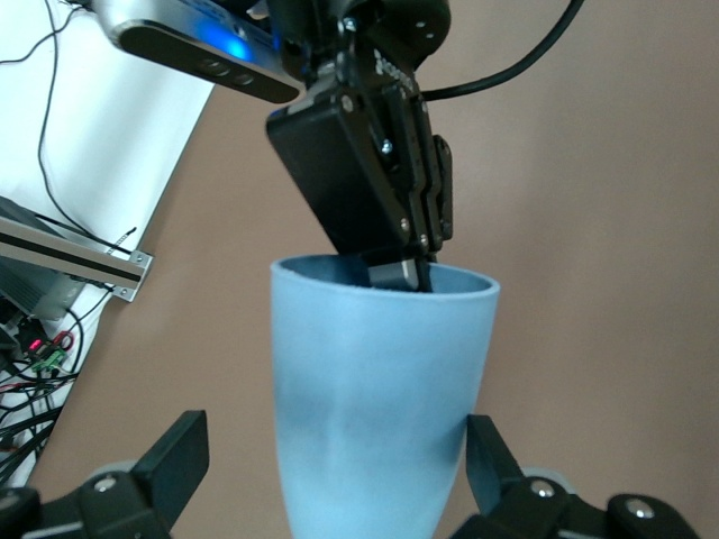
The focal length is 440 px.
Fingertips: closer than 5 cm to the blue cup seen at x=378, y=404?
1. No 2. Yes
Answer: 2
